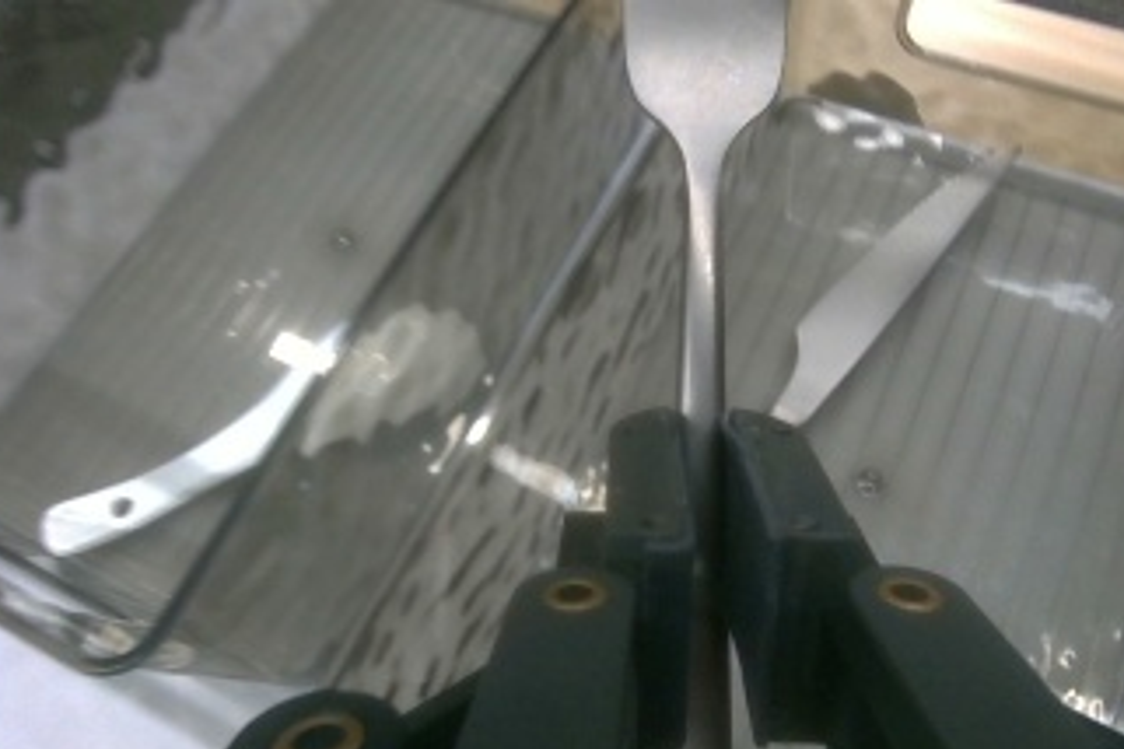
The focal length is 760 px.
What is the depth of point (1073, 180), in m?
0.244
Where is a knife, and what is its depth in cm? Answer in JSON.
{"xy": [884, 292], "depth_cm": 23.7}
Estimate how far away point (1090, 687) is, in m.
0.189
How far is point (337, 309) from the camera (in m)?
0.251
